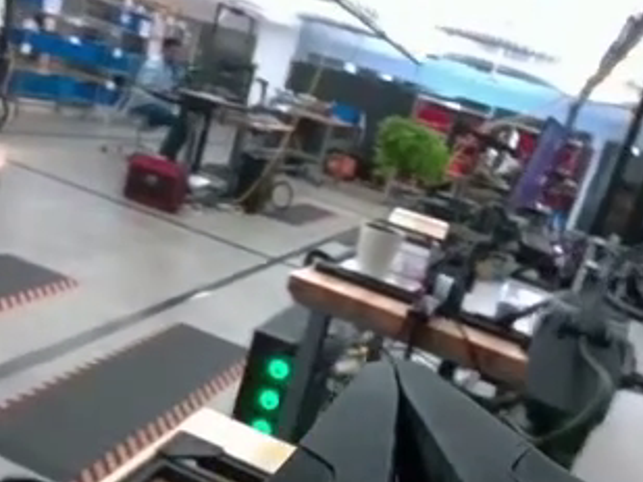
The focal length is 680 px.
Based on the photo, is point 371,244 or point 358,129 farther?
point 358,129

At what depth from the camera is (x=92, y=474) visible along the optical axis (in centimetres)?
200.7

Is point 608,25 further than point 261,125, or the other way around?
point 261,125

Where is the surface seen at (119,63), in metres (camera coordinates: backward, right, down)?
(-5.557, -1.627, -1.431)

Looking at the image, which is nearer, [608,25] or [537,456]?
[537,456]

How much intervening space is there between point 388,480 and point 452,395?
26 millimetres

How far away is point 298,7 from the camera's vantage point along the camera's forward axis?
5.468 meters

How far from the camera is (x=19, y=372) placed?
2.466m

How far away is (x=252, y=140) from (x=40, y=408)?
12.336 feet

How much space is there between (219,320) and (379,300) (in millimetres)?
1914

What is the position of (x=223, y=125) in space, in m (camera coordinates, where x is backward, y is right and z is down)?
(-5.833, -0.829, -0.977)

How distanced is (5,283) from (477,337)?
2441 mm

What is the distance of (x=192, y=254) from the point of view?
4463mm

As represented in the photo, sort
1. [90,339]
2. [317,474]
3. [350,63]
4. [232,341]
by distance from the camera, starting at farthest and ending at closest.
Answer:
1. [350,63]
2. [232,341]
3. [90,339]
4. [317,474]

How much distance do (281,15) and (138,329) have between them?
3299mm

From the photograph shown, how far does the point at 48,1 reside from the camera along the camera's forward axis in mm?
5329

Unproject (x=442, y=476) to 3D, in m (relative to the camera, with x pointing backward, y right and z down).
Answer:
(-0.074, 0.014, 0.026)

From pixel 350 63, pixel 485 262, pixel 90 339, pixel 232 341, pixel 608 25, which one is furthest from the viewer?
pixel 350 63

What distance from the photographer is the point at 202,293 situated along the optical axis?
151.06 inches

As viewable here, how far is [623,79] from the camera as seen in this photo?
465.5 cm

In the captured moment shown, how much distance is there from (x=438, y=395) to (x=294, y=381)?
2.016 m

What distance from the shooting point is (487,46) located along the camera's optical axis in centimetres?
503.3

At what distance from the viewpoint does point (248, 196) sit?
5720 mm
